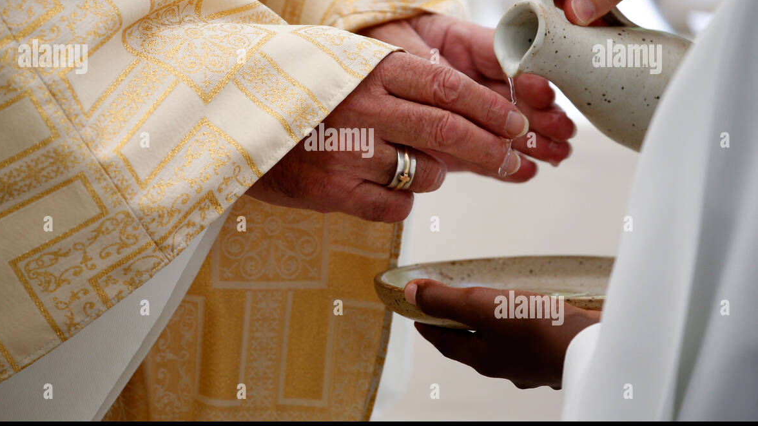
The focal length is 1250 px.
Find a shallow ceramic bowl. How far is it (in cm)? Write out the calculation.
Location: (501, 276)
Opposite edges: (374, 286), (609, 274)
Apparent size = √((609 − 374)² + (286 − 274)²) = 235 px
Physical size ≈ 15.8 cm
Depth = focal length × physical size / apparent size = 1250 × 15.8 / 235 = 84.0 cm
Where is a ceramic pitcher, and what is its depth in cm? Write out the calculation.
Location: (589, 57)
Opposite edges: (512, 7), (657, 101)
Apparent size = √((657 − 512)² + (101 − 7)²) = 173 px
Physical size ≈ 10.1 cm
Depth = focal length × physical size / apparent size = 1250 × 10.1 / 173 = 73.0 cm
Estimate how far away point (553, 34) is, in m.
0.709
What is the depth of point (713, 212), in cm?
54.1
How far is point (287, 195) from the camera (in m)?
0.765
